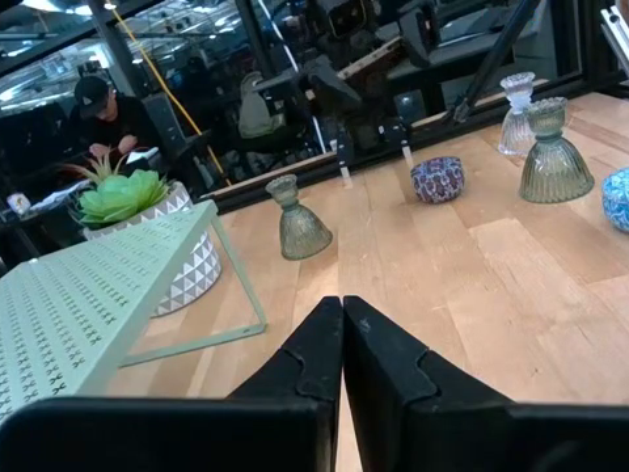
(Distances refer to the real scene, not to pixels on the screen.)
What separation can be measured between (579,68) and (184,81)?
8.725ft

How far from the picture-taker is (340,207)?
63.4 centimetres

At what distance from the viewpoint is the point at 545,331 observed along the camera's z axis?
11.99 inches

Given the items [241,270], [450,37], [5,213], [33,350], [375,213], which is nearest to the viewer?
[33,350]

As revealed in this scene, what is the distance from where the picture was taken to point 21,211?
97.76 inches

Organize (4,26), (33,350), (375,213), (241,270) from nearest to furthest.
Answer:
(33,350) → (241,270) → (375,213) → (4,26)

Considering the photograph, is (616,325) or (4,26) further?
(4,26)

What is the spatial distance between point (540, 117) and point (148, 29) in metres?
2.991

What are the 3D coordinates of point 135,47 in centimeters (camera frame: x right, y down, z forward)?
(-121.4, -127.5, 282.4)

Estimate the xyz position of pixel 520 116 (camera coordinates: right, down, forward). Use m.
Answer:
(0.217, -0.126, 0.454)

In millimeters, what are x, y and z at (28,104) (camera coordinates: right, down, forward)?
(-2046, -942, 2936)

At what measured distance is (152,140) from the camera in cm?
250.1

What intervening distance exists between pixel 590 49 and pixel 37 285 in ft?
2.618

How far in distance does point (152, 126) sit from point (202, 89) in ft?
1.910

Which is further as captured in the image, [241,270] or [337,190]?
[337,190]

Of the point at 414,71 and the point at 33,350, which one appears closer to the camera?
the point at 33,350

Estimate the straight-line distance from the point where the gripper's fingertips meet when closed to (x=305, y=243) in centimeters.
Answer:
41.6

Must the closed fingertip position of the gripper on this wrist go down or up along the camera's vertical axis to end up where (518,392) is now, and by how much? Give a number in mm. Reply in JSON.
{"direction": "down", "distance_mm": 78}

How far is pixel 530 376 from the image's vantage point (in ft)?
0.904

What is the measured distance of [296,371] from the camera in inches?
2.57

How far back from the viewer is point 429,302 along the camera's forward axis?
37.5cm

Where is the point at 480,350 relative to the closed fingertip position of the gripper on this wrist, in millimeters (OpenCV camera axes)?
(113, 62, 199)

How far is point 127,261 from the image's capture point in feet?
1.015

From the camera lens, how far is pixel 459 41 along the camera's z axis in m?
1.172

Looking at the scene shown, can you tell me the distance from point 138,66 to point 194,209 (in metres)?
2.964

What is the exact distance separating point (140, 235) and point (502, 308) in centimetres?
30.3

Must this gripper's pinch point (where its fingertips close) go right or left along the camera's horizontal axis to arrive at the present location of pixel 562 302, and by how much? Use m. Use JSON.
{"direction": "right", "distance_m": 0.180}
